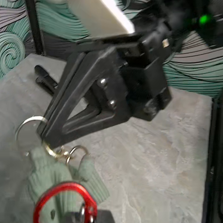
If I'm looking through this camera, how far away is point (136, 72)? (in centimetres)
about 18.5 cm
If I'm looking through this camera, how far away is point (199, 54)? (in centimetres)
about 71.3 cm
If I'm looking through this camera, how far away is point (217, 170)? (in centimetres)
about 53.3 cm
